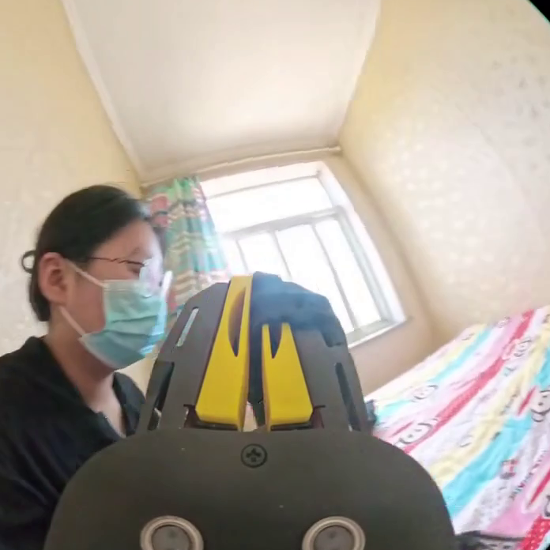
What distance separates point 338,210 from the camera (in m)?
2.532

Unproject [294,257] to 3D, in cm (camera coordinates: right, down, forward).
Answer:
(20.1, -18.4, 228.3)

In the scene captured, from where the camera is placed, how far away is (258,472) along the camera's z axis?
3.9 centimetres

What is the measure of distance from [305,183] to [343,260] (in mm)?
1108

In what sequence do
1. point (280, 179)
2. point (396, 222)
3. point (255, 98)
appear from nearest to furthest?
point (255, 98) → point (396, 222) → point (280, 179)

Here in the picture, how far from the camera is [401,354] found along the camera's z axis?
178.8cm

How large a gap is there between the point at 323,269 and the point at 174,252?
4.789ft

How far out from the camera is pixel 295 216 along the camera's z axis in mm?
2438

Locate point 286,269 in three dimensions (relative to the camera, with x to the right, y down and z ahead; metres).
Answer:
(0.114, -0.052, 2.189)

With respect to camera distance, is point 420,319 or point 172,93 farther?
point 420,319

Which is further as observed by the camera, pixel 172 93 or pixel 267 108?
pixel 267 108

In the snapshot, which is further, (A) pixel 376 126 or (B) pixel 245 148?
(B) pixel 245 148

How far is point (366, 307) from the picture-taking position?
86.98 inches

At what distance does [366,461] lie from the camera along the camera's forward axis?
0.041 meters

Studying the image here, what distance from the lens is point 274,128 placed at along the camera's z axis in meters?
2.208

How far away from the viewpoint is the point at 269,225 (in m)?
2.363

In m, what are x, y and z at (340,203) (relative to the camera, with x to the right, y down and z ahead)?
(0.783, -0.849, 2.521)

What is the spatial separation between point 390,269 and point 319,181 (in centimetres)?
145.1

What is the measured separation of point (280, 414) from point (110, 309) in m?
0.252

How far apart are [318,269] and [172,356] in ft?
7.389

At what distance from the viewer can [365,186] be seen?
2.438 m

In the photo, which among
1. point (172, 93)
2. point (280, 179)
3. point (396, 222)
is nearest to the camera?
point (172, 93)

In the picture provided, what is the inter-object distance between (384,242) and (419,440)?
6.493 ft
